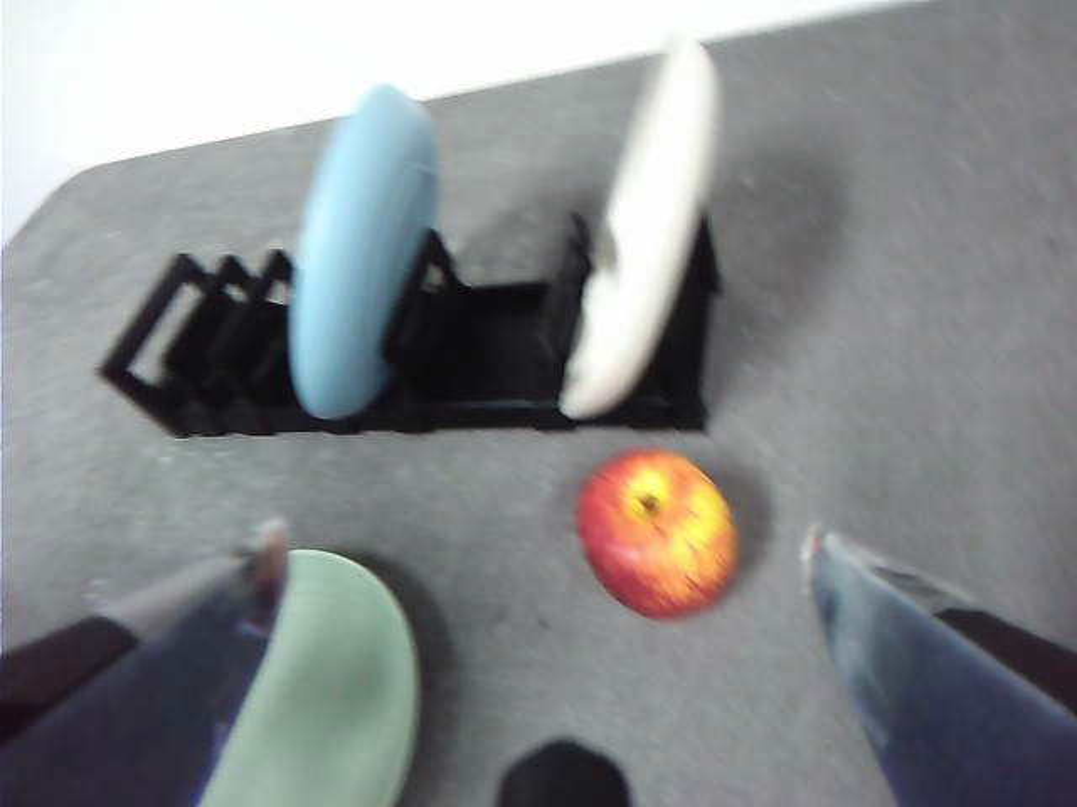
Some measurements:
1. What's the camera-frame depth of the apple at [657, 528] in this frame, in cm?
32.5 centimeters.
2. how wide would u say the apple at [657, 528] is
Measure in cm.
6.6 centimeters.
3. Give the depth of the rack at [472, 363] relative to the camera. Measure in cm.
50.9 centimeters.
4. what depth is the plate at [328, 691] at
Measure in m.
0.400 meters.
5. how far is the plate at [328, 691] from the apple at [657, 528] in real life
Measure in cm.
20.4 centimeters.
